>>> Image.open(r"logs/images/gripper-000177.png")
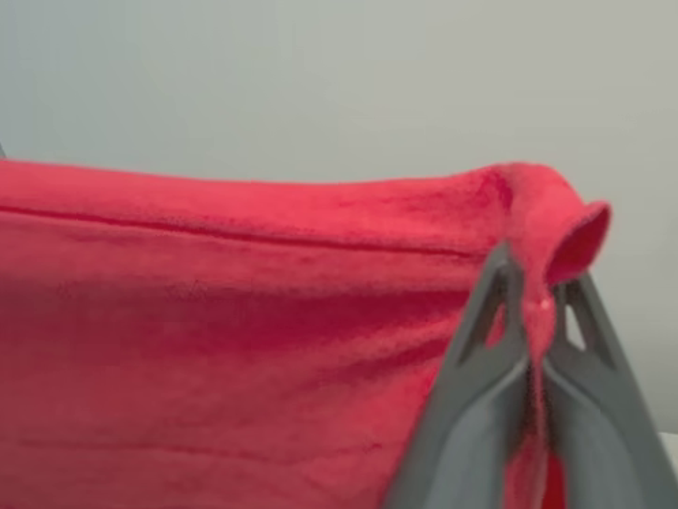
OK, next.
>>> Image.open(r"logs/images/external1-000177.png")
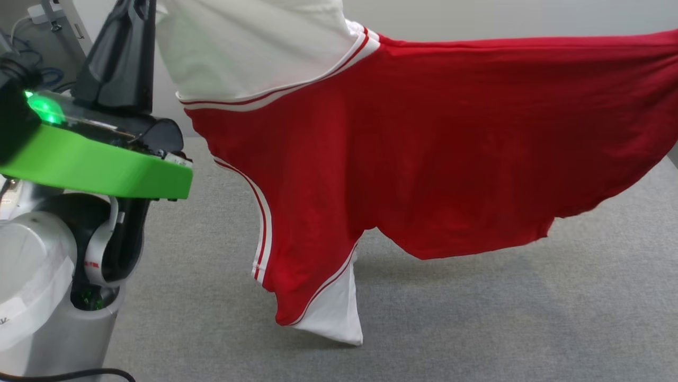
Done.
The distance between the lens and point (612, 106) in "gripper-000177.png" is 54.6 cm.
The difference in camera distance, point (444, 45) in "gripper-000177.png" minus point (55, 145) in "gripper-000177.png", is -33.8 cm.
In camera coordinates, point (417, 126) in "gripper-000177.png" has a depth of 65.8 cm.
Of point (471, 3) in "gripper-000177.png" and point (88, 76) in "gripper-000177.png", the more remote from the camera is point (88, 76) in "gripper-000177.png".
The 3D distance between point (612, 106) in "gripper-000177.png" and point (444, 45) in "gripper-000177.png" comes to 16.2 cm.
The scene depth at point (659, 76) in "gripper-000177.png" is 51.1 cm.
